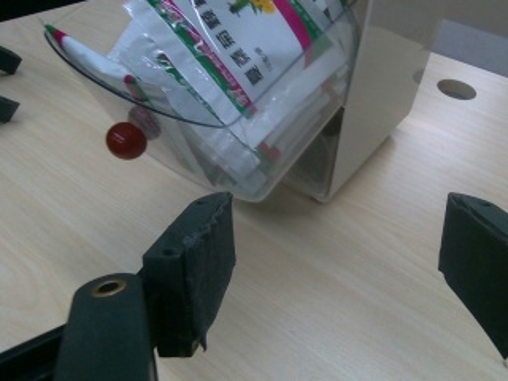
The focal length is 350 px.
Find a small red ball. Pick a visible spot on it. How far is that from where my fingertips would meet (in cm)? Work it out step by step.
Where the fingertips would meet: at (333, 210), depth: about 11.2 cm
Small red ball: at (124, 138), depth: about 15.1 cm
Forward = object depth - fingertip depth = 15.1 - 11.2 = 3.9 cm
Right of the fingertips: about -8.9 cm
Down from the fingertips: about -2.9 cm
Total distance = sqrt(forward^2 + right^2 + down^2) = sqrt(3.9^2 + (-8.9)^2 + (-2.9)^2) = 10.1 cm
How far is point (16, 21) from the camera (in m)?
0.458
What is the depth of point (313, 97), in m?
0.166
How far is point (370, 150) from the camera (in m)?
0.292
